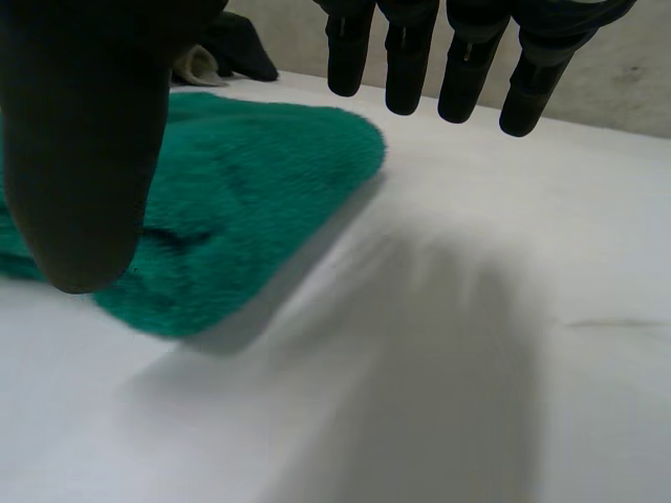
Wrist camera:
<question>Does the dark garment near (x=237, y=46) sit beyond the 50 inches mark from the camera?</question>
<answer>nope</answer>
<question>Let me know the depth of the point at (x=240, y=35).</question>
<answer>about 23.0 inches</answer>
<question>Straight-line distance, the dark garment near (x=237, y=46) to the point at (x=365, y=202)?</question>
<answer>about 17.9 inches</answer>
